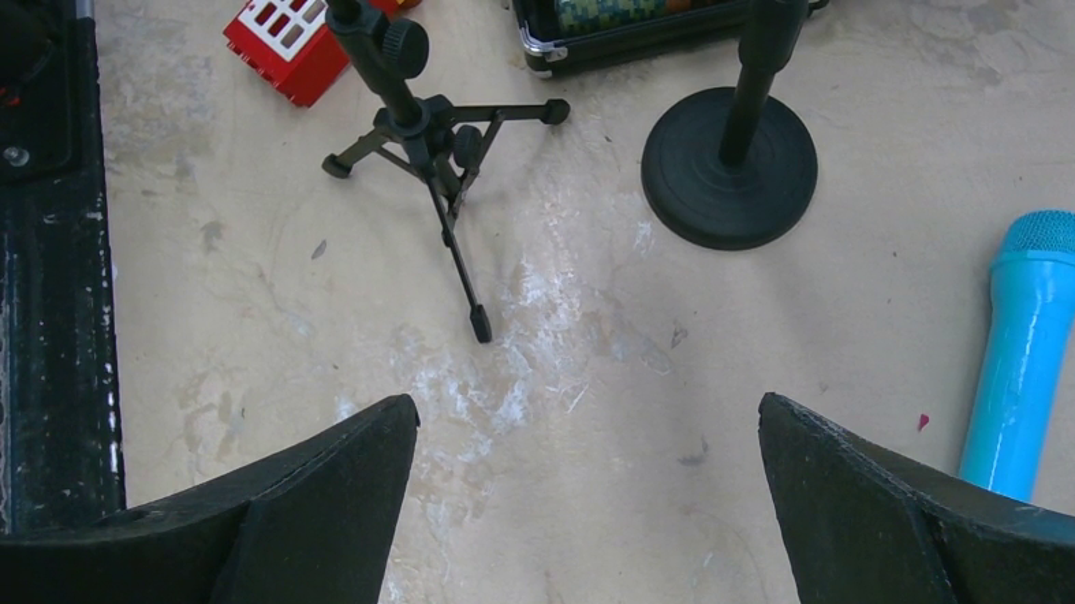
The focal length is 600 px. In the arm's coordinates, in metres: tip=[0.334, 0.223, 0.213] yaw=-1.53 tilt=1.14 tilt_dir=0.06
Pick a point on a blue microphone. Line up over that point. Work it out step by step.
Blue microphone: pixel (1044, 269)
Spot straight below the gripper: (603, 496)
Error right in the picture ≈ 0.236 m
Error up in the picture ≈ 0.110 m
Picture right, in the arm's axes = (cos(yaw), sin(yaw)) = (cos(-1.53), sin(-1.53)) = (0.041, -0.999)
Picture up, in the arm's axes = (-sin(yaw), cos(yaw)) = (0.999, 0.041)
Move = error right * picture right + error up * picture up = 0.236 * (0.041, -0.999) + 0.110 * (0.999, 0.041) = (0.120, -0.231) m
Goal = tip + move = (0.334, 0.223) + (0.120, -0.231) = (0.454, -0.008) m
Distance to move = sqrt(0.120^2 + (-0.231)^2) = 0.260 m
Lined up before moving (within 0.02 m)? 0.260 >= 0.02, so no
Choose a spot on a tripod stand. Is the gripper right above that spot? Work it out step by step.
Tripod stand: pixel (388, 47)
Spot straight below the gripper: (603, 496)
Error right in the picture ≈ -0.078 m
Error up in the picture ≈ 0.157 m
Picture right, in the arm's axes = (cos(yaw), sin(yaw)) = (cos(-1.53), sin(-1.53)) = (0.041, -0.999)
Picture up, in the arm's axes = (-sin(yaw), cos(yaw)) = (0.999, 0.041)
Move = error right * picture right + error up * picture up = -0.078 * (0.041, -0.999) + 0.157 * (0.999, 0.041) = (0.154, 0.084) m
Goal = tip + move = (0.334, 0.223) + (0.154, 0.084) = (0.488, 0.307) m
Distance to move = sqrt(0.154^2 + 0.084^2) = 0.175 m
Lined up (within 0.02 m)? 0.175 >= 0.02, so no
